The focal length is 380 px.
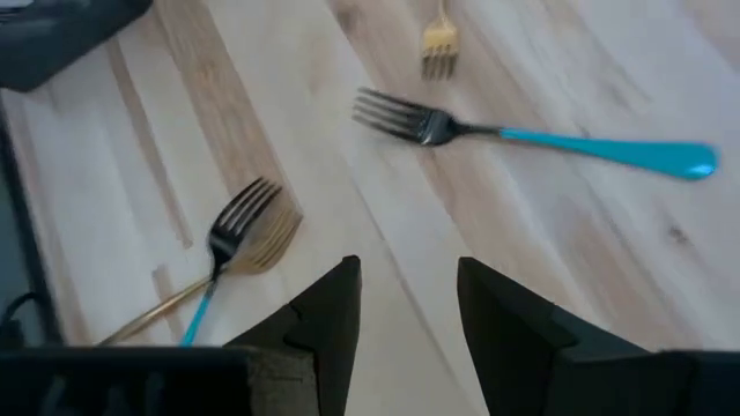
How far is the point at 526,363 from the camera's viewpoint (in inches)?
2.61

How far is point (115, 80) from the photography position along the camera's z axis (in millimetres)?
331

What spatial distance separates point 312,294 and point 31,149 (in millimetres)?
412

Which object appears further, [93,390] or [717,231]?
[717,231]

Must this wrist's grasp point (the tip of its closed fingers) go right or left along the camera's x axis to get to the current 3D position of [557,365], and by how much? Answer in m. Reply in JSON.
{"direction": "right", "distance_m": 0.017}

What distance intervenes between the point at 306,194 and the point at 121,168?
17.4cm

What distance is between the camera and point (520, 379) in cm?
6.9

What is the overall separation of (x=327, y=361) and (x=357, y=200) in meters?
0.190

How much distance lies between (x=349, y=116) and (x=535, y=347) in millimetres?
225

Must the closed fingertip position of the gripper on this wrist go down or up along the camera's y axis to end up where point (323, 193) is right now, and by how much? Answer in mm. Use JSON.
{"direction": "up", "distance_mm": 30}

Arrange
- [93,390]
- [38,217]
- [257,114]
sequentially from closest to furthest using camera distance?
1. [93,390]
2. [257,114]
3. [38,217]

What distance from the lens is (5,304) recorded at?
31.1 centimetres

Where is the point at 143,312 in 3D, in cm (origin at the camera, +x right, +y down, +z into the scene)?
(-17.9, 7.9, 28.7)

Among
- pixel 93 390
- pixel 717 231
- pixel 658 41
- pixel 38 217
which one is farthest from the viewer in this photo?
pixel 38 217

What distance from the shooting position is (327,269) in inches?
9.96

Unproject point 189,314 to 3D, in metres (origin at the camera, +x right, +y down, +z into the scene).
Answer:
(-0.138, 0.077, 0.276)

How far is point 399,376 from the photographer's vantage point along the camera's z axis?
0.231 meters

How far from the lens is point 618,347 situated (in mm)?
59

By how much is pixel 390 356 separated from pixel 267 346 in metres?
0.189

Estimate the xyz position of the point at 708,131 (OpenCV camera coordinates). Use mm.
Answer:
(183, -44, 206)

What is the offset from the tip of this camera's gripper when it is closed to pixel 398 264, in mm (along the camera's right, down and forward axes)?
(3, 16, 132)

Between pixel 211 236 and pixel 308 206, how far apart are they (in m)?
0.068

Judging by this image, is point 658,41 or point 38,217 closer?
point 658,41

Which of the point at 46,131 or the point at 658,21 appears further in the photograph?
the point at 46,131

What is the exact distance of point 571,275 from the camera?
0.701 feet

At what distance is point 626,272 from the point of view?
20.7 centimetres

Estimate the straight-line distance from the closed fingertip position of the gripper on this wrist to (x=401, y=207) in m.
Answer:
0.138
